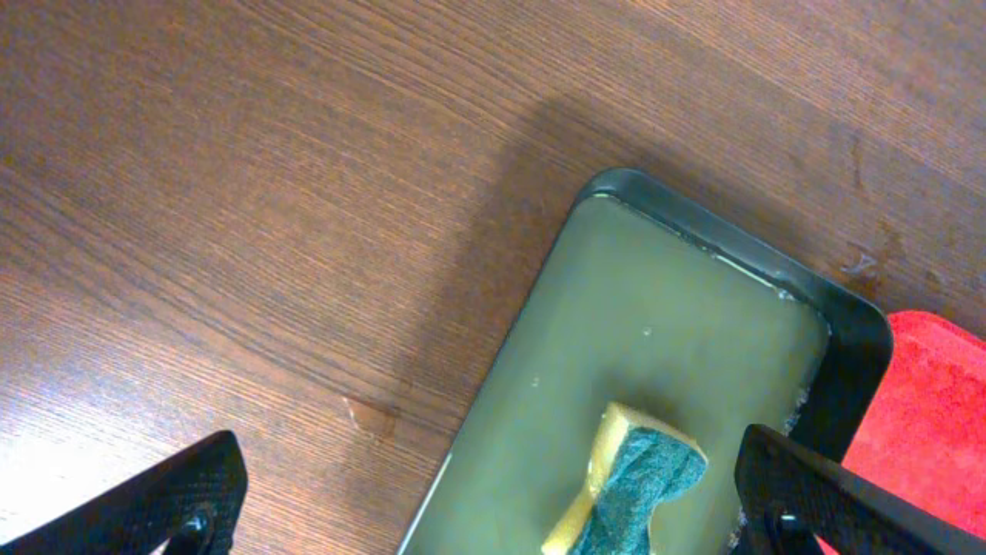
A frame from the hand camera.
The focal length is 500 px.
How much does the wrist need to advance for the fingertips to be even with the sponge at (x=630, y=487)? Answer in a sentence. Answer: Ignoring sideways offset, the sponge at (x=630, y=487) is ahead of the fingertips along the gripper's pointing direction by 0.112 meters.
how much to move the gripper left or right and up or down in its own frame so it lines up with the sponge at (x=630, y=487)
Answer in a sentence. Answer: To center the sponge at (x=630, y=487) on the tool axis, the gripper moves 0.070 meters to the right and 0.137 meters down.
